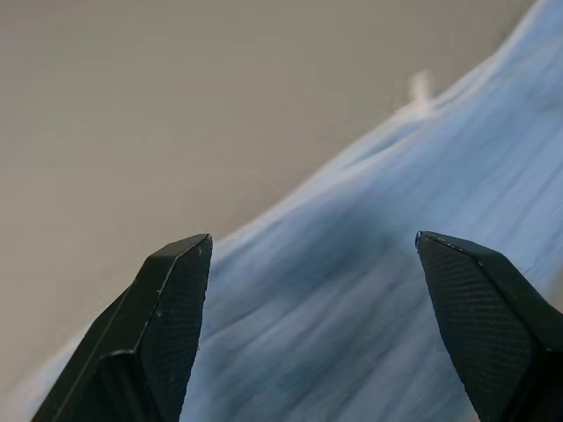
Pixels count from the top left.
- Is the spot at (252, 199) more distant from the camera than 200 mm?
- no
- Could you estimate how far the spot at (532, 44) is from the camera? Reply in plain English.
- The spot at (532, 44) has a depth from the camera of 182 mm.
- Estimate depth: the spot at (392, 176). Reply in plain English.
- Along the camera's viewing axis, the spot at (392, 176) is 144 mm out.
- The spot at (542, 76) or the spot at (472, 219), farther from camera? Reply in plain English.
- In this photo, of the spot at (542, 76) and the spot at (472, 219), the more distant one is the spot at (542, 76).
